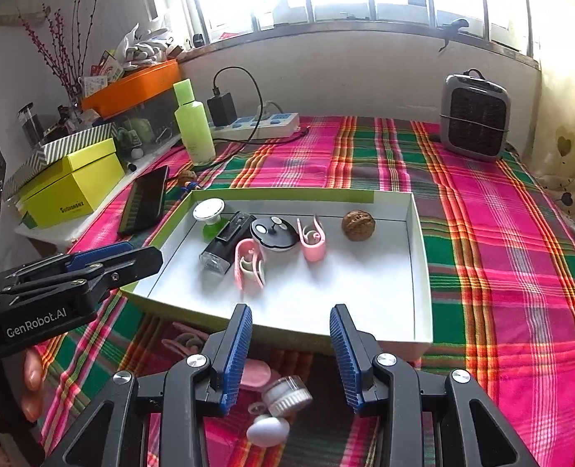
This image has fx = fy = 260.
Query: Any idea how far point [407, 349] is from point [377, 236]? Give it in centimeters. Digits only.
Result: 12.2
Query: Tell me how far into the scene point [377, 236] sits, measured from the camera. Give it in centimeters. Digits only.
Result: 23.1
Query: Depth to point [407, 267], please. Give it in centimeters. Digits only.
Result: 19.9
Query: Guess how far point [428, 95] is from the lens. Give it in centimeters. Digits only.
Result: 46.3
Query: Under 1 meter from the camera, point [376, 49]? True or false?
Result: True
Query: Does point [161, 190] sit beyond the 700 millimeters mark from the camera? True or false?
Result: False
